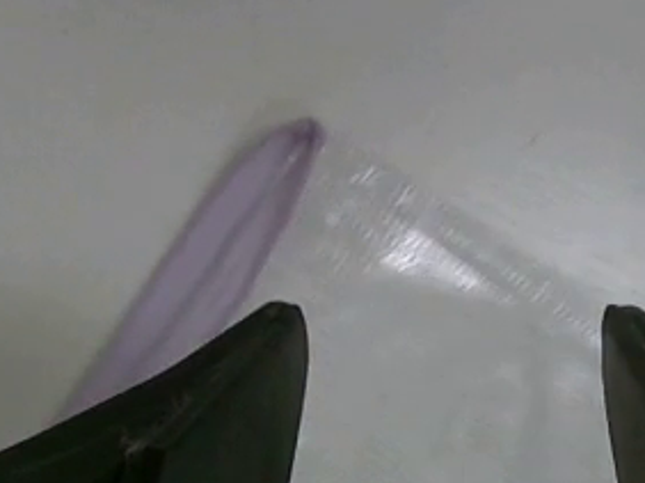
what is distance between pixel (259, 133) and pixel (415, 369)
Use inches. ~3.6 inches
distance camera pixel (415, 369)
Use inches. About 11.5 inches from the camera.
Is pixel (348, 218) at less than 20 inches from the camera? Yep.
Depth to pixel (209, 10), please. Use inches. Around 11.7 inches.
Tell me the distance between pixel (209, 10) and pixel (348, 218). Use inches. I'd say 3.2 inches.
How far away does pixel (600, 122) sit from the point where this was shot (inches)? It's about 11.7 inches away.
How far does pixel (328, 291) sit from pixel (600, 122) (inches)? Straight line: 4.3 inches.
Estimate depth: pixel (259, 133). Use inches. 11.6 inches.
